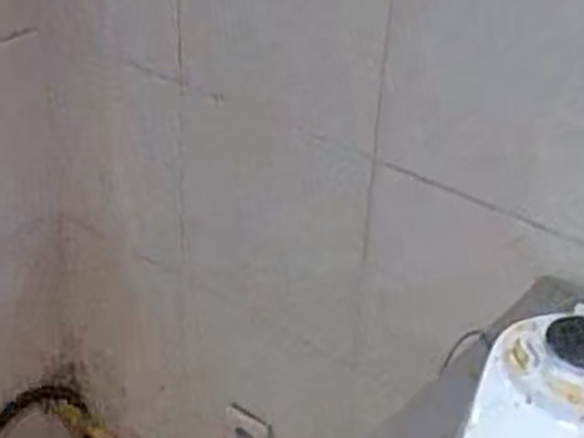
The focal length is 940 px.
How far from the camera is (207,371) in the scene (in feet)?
4.741

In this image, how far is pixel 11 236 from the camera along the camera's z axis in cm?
140.1

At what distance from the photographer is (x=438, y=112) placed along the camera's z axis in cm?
98.9

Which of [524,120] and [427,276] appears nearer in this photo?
[524,120]

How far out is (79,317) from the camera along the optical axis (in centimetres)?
147.0

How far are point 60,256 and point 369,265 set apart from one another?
1.667ft

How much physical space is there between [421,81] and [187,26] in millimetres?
266

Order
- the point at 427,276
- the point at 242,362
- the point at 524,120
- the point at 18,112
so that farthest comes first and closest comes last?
the point at 242,362 > the point at 18,112 > the point at 427,276 > the point at 524,120

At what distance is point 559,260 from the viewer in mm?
978

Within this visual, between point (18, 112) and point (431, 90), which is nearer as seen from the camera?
point (431, 90)

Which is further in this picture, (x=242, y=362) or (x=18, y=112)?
(x=242, y=362)

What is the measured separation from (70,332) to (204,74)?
557mm

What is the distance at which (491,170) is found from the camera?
989 mm

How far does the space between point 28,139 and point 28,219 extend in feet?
0.490

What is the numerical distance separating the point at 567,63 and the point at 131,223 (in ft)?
2.287

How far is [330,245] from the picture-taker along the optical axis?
4.034 ft

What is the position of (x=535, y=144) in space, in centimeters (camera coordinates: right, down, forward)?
(24.7, -7.6, 94.5)

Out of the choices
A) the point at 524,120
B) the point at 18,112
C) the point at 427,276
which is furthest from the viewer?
the point at 18,112

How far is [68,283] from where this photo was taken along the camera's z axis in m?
1.436

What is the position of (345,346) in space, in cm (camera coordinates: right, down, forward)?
(7.1, 17.0, 125.4)

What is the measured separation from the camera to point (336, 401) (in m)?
1.362

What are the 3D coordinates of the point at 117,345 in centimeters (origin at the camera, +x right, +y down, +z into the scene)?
(-27.2, 19.7, 148.2)

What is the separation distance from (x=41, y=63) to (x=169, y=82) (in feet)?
0.515
